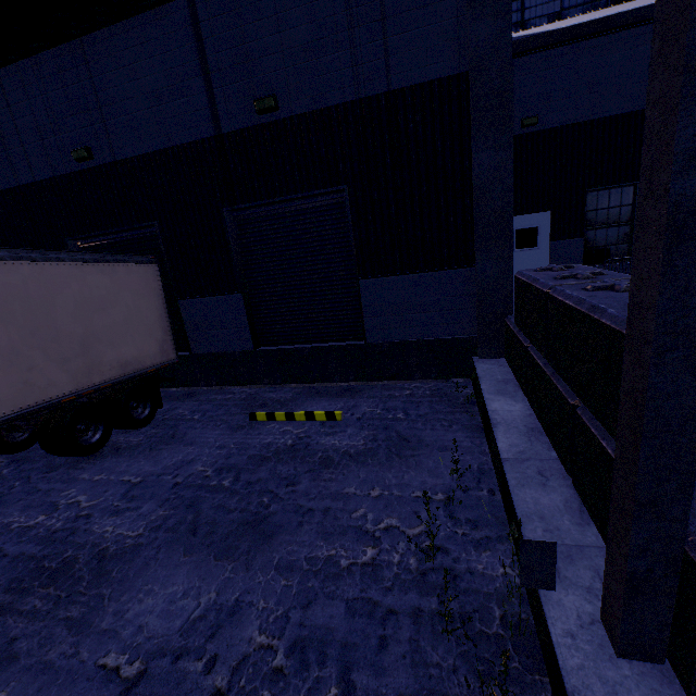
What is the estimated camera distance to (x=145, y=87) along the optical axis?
7.78 m

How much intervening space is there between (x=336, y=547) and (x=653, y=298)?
12.3ft

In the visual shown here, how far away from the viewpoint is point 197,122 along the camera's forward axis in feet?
25.4

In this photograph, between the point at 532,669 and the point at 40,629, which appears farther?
the point at 40,629

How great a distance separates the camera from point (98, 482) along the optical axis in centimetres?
602

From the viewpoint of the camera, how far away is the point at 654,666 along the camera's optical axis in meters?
2.16

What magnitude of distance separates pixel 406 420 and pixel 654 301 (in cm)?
563

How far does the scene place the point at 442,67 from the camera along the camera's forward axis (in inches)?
251

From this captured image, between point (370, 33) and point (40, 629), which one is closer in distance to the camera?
point (40, 629)

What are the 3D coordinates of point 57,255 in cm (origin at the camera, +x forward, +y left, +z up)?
(662, 554, 177)

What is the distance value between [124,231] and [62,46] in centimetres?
404

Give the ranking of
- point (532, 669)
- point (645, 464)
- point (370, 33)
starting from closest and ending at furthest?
point (645, 464), point (532, 669), point (370, 33)

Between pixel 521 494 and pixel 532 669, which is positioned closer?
pixel 532 669

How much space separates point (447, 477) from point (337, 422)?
283 centimetres

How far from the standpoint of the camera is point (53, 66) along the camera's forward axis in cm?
814

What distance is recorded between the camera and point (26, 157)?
9.04 meters

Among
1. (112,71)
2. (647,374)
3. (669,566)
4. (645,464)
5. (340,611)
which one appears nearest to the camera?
(647,374)

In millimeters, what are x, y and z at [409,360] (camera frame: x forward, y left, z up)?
(8227, -1453, -296)

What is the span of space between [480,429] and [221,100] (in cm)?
857

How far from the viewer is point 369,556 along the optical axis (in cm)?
379

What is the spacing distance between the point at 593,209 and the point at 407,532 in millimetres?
12552

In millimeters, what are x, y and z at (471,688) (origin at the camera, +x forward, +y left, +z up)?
(2516, -892, -2465)

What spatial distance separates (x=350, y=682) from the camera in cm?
264
